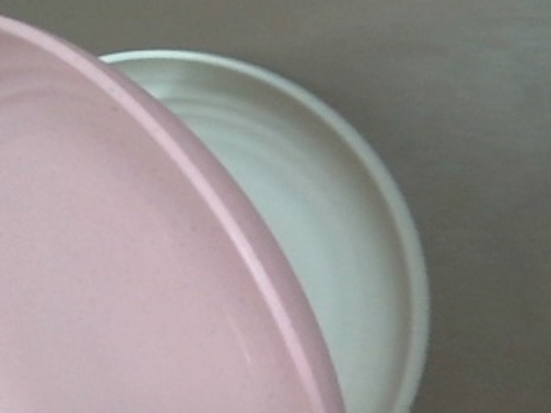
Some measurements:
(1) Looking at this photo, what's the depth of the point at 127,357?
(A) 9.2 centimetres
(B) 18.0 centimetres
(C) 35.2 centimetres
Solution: (B) 18.0 centimetres
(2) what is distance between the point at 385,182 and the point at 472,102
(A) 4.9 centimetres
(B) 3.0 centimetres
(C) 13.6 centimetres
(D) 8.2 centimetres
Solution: (A) 4.9 centimetres
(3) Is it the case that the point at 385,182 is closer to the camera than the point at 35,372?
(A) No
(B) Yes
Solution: (A) No
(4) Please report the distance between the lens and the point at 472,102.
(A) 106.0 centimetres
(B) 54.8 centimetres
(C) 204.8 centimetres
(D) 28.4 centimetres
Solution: (D) 28.4 centimetres
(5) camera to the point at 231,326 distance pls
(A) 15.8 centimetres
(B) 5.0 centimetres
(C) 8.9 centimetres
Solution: (A) 15.8 centimetres
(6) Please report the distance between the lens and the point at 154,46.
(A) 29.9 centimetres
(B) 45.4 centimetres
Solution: (A) 29.9 centimetres
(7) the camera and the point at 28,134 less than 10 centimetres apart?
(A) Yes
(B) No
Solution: (B) No
